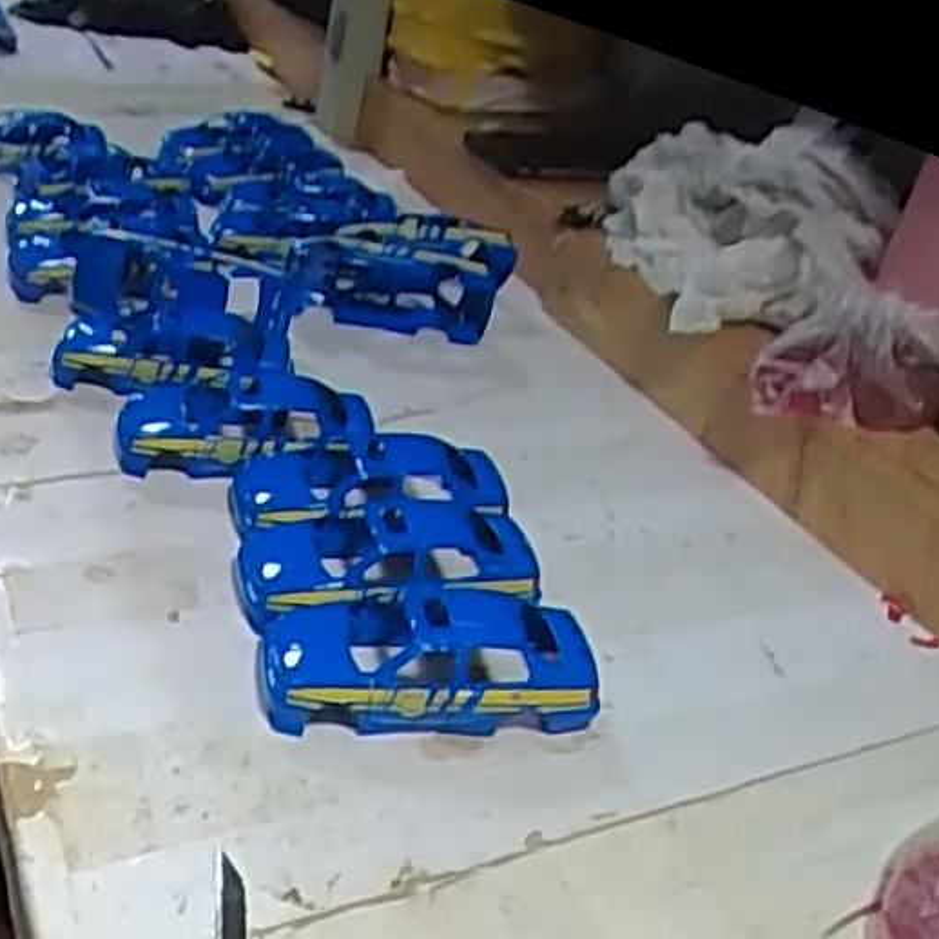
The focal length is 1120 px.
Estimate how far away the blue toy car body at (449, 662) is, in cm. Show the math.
Endpoints: (256, 662), (596, 662)
True size ≈ 13.2 cm
Size in pixels = 596 - 256 = 340 px
Depth = focal length · true size / size in pixels = 1120 · 13.2 / 340 = 43.5 cm
